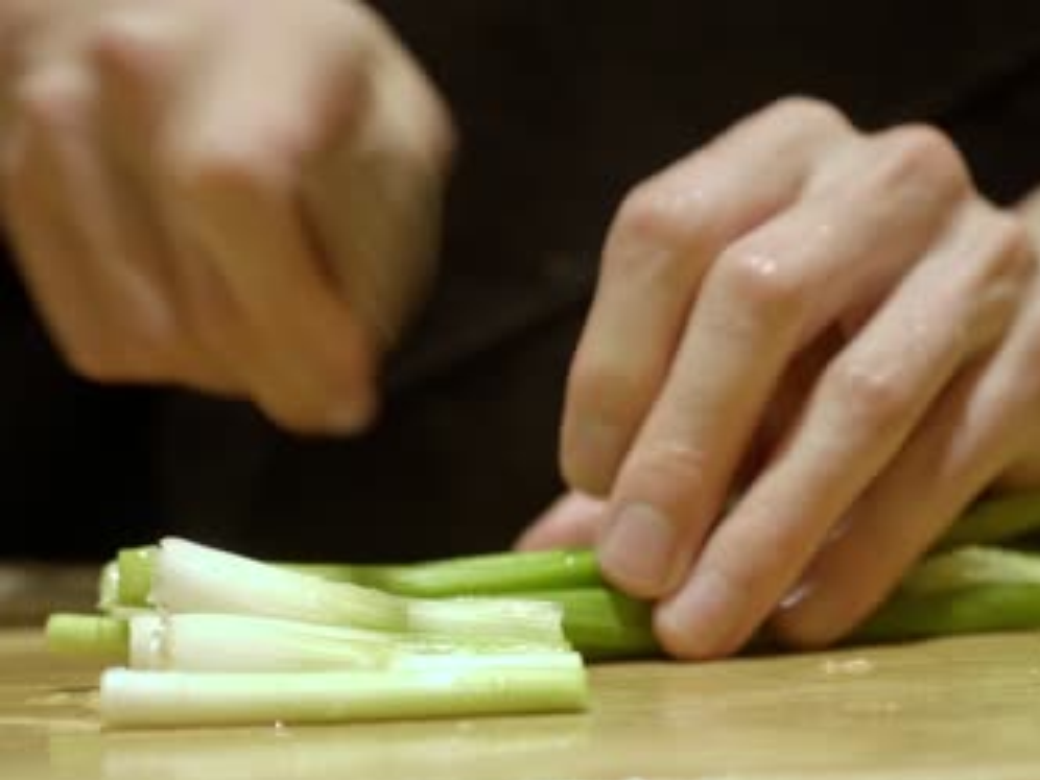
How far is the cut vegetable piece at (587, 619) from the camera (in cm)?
57.9
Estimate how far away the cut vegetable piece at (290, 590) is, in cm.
54.2
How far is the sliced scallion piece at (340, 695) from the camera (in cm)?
51.0
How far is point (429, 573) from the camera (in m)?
0.583
